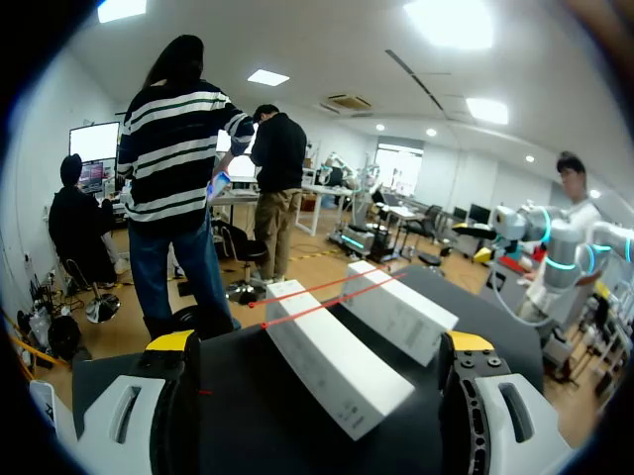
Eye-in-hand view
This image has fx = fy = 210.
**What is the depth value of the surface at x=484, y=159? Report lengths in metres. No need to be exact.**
Estimated at 3.38 m.

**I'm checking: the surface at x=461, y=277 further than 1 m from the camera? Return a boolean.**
True

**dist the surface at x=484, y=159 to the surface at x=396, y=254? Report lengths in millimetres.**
Estimated: 3285 mm.

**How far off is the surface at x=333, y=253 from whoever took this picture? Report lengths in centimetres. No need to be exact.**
Maybe 282 cm.

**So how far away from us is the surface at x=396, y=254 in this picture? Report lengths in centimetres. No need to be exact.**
Estimated at 310 cm.

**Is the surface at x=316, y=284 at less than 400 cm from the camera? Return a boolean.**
True

